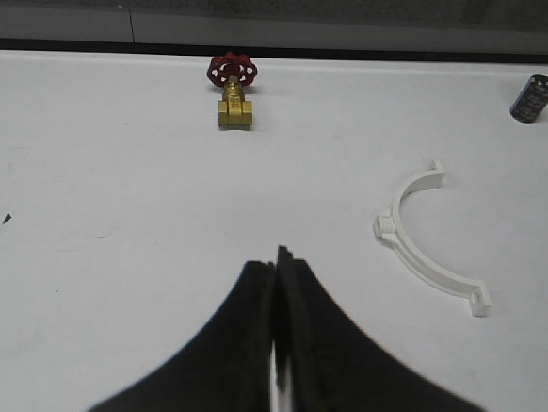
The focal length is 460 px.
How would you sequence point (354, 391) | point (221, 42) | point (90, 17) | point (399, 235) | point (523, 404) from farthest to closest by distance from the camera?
point (221, 42) → point (90, 17) → point (399, 235) → point (523, 404) → point (354, 391)

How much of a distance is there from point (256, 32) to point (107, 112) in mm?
191

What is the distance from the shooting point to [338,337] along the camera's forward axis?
7.9cm

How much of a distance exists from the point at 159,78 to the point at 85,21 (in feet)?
0.32

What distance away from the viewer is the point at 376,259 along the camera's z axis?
1.264 ft

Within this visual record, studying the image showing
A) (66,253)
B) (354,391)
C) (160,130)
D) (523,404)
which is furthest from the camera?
(160,130)

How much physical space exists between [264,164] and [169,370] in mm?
375

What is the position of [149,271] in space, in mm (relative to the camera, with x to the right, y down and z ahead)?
(-96, 50, 358)

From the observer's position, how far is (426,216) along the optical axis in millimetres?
419

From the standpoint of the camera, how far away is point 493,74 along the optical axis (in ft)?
1.85

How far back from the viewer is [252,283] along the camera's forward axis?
0.11 meters

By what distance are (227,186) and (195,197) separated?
0.03m

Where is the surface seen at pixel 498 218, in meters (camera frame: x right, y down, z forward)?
(0.204, 0.011, 0.424)

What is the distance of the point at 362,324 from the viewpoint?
1.143ft

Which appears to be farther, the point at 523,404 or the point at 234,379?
the point at 523,404

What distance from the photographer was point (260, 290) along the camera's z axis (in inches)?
3.99

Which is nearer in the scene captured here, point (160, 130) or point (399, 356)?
point (399, 356)

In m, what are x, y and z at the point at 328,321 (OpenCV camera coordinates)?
(0.010, 0.021, 0.085)

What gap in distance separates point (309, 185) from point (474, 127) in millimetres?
208

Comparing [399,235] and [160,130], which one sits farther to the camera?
[160,130]

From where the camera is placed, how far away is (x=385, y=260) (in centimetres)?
38.6

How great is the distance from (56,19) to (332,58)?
31.1 cm

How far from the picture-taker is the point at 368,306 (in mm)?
359
